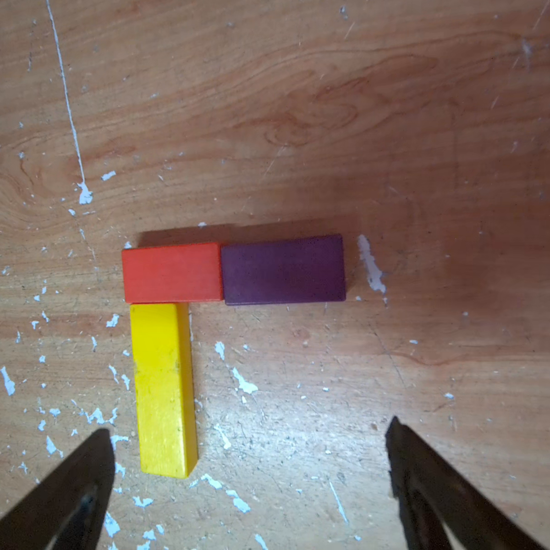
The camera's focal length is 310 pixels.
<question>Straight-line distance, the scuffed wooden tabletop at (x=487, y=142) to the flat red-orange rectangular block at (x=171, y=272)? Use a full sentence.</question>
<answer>Between the scuffed wooden tabletop at (x=487, y=142) and the flat red-orange rectangular block at (x=171, y=272), the distance is 15.9 centimetres.</answer>
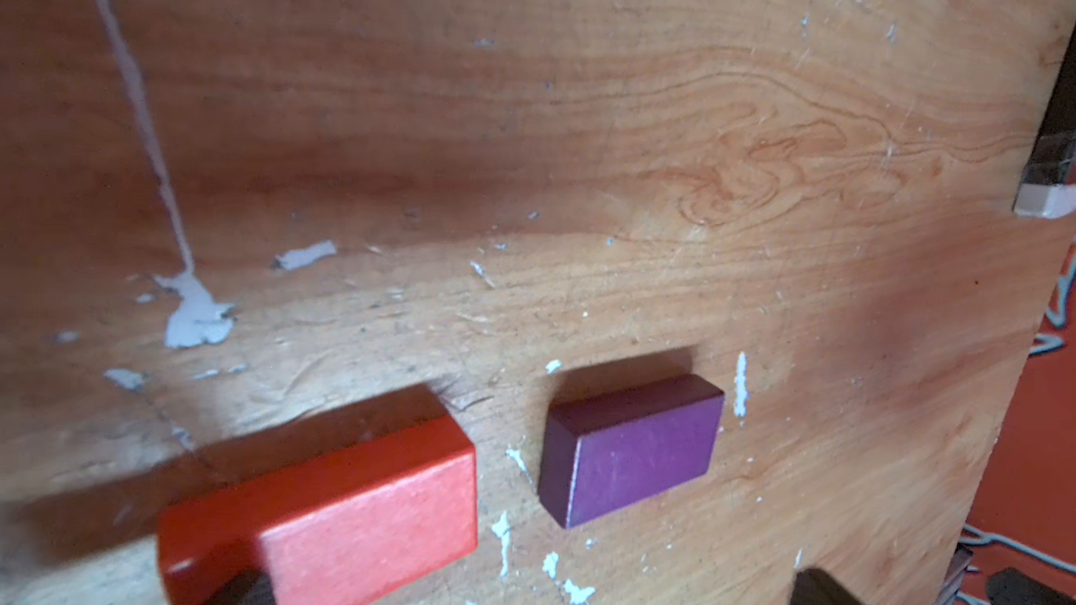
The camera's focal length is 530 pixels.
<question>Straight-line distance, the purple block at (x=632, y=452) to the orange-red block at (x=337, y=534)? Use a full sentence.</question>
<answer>Between the purple block at (x=632, y=452) and the orange-red block at (x=337, y=534), the distance is 8.1 centimetres.</answer>
